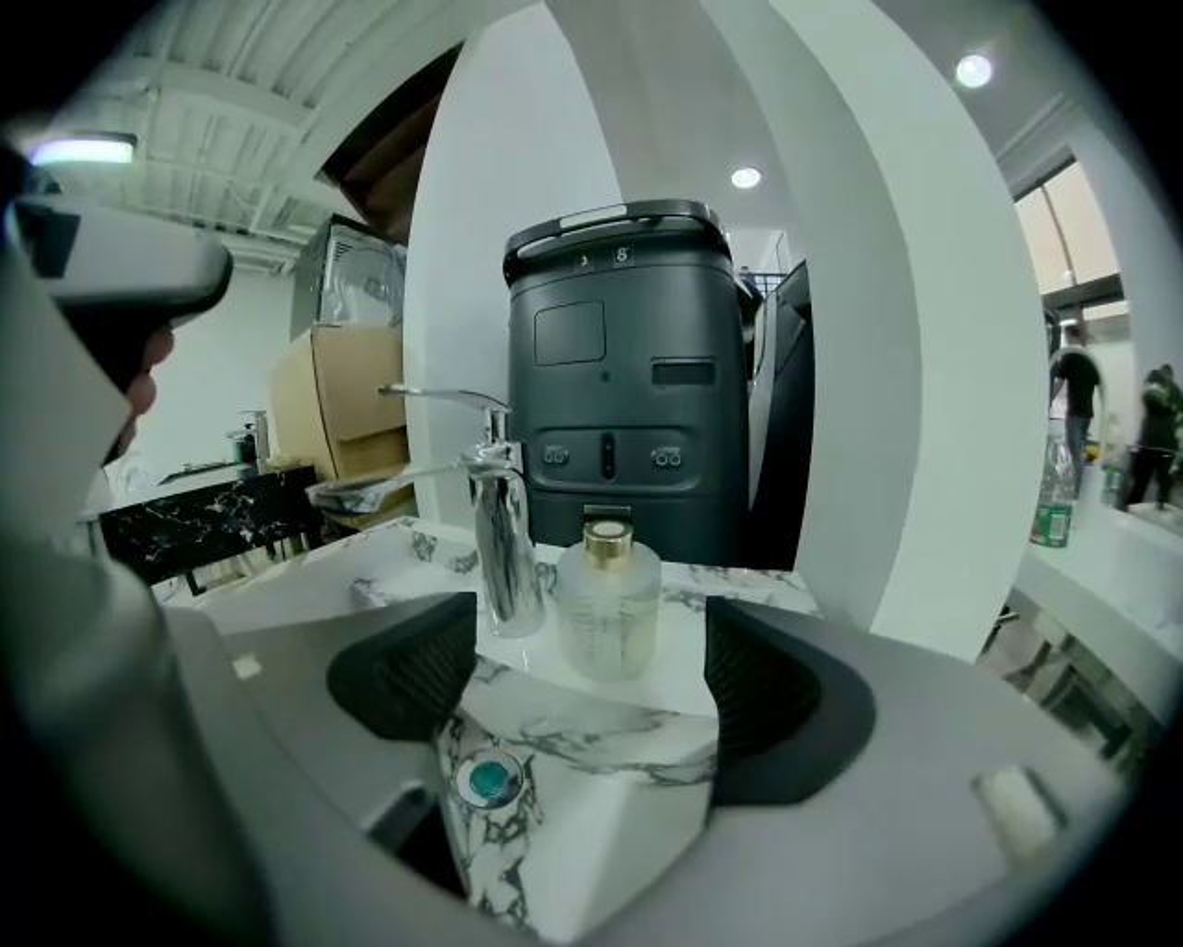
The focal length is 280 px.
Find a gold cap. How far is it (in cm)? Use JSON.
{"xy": [605, 537], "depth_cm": 15.7}
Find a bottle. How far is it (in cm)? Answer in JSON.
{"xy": [610, 578], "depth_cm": 15.2}
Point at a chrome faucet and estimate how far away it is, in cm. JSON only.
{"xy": [490, 461], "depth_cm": 16.9}
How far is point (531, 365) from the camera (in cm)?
57.8
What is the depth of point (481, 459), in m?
0.17
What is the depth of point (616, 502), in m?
0.55
